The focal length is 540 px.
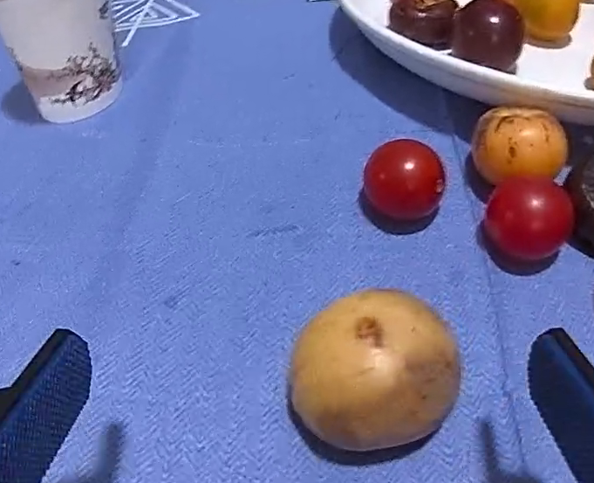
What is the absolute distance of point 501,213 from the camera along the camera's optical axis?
0.567 ft

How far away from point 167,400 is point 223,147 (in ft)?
0.41

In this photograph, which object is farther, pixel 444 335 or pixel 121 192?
pixel 121 192

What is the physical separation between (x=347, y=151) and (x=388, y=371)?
0.13m

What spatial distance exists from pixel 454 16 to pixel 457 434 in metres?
0.21

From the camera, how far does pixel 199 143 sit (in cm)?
24.3

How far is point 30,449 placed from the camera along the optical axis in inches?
3.28

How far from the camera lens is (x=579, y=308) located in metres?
0.17

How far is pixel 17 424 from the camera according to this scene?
0.262 ft

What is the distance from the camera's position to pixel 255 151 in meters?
0.24

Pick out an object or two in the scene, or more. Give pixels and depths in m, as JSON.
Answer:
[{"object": "tan round fruit", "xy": [374, 369], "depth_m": 0.124}]

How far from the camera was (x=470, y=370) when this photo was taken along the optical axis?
156mm

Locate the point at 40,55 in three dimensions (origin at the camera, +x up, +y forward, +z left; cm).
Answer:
(9.1, 23.7, 13.0)

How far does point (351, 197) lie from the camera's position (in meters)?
0.21

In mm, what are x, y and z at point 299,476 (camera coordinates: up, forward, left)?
(-65, 139, 0)

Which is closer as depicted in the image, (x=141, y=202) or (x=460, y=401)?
(x=460, y=401)

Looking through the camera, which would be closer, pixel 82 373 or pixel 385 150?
pixel 82 373

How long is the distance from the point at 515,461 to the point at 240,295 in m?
0.10
